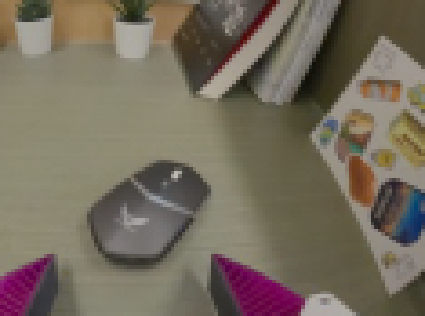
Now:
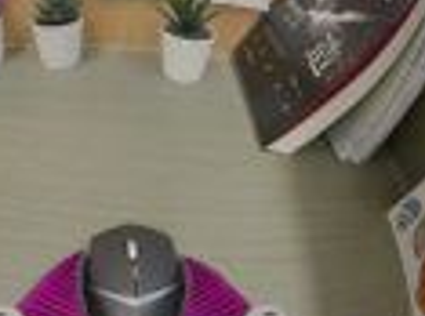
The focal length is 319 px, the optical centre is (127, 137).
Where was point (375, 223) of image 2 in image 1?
[300, 144]
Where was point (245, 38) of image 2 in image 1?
[182, 25]
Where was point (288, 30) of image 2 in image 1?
[212, 12]
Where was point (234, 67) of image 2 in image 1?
[174, 48]
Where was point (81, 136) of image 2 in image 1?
[55, 94]
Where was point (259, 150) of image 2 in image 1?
[192, 99]
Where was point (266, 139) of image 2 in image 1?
[197, 89]
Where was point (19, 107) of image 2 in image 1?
[6, 81]
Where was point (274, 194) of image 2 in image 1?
[204, 122]
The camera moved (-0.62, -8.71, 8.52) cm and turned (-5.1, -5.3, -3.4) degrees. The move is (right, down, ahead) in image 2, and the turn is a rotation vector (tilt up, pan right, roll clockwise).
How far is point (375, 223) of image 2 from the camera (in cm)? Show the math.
Match in image 1: (300, 144)
Lens distortion: too large to triangulate
Depth by eye ≈ 21.4 cm
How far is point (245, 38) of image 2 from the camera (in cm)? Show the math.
Match in image 1: (182, 25)
Lens distortion: too large to triangulate
Depth by eye ≈ 37.2 cm
